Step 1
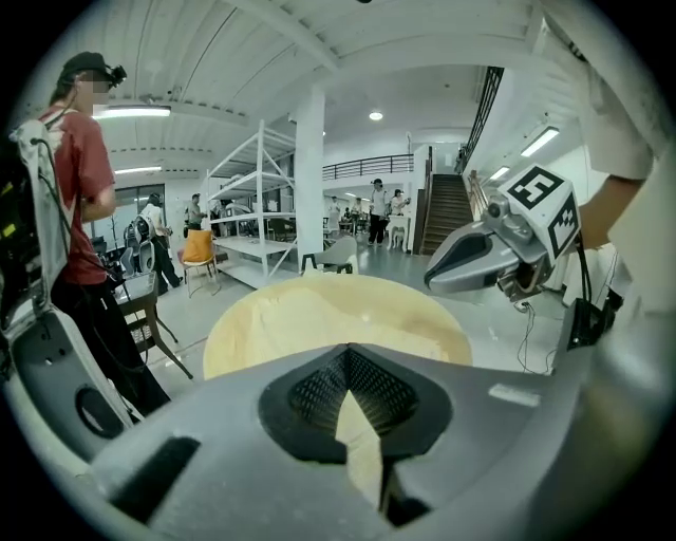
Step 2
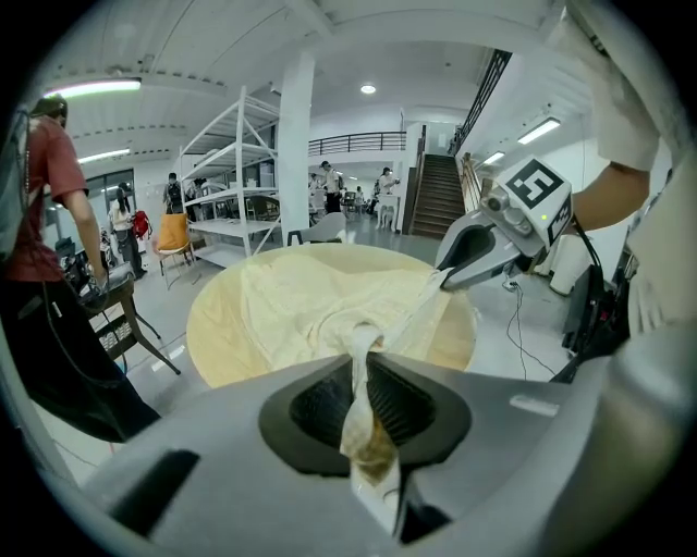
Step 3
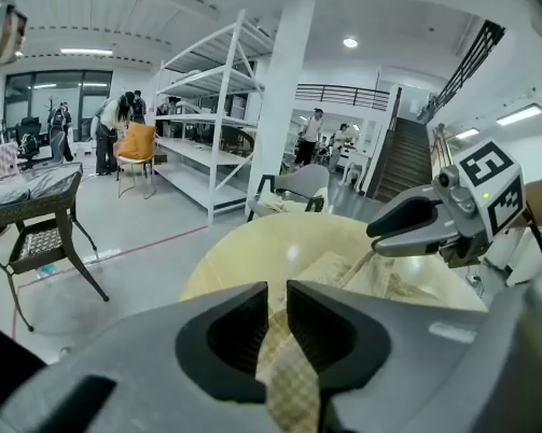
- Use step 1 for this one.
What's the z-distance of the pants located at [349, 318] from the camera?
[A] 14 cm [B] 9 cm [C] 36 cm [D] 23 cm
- C
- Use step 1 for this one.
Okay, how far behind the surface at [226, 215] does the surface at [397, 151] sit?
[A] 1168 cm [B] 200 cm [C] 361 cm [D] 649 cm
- C
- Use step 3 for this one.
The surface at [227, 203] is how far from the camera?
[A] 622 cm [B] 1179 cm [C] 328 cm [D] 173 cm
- D
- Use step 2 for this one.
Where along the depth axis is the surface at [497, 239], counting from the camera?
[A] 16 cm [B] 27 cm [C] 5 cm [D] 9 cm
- A
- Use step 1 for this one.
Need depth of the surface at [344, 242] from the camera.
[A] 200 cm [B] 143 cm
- B
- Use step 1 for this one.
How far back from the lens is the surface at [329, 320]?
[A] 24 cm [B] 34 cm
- B
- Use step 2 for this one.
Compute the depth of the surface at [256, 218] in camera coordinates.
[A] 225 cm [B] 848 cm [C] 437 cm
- A
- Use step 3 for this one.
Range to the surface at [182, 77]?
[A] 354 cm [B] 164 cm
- B
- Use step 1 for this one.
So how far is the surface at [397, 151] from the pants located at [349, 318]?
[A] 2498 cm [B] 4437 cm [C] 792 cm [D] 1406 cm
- C
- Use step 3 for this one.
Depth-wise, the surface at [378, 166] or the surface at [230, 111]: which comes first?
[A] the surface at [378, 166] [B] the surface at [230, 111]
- A
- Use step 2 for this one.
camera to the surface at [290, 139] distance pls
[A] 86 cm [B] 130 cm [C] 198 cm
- B
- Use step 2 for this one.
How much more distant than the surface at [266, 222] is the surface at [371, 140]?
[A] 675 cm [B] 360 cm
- B
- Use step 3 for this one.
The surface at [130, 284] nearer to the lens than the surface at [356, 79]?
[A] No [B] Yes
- B
